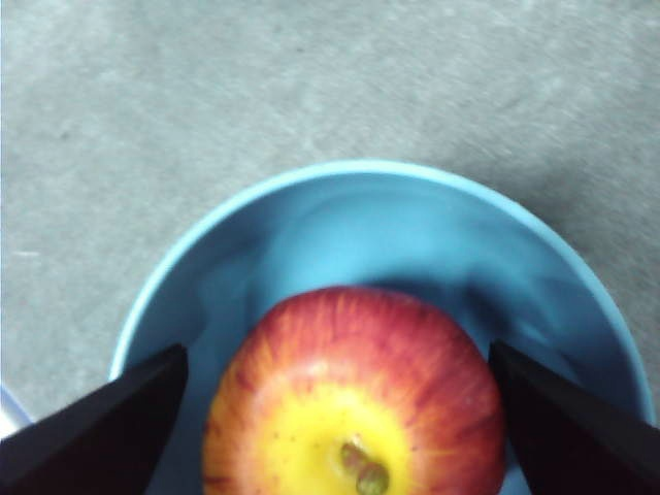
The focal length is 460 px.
how about the blue bowl at (340, 222), up or down from the tool axis in the gripper cam?
up

What is the remaining forward travel for the fingers to reach the blue bowl at (340, 222)?
2.4 centimetres

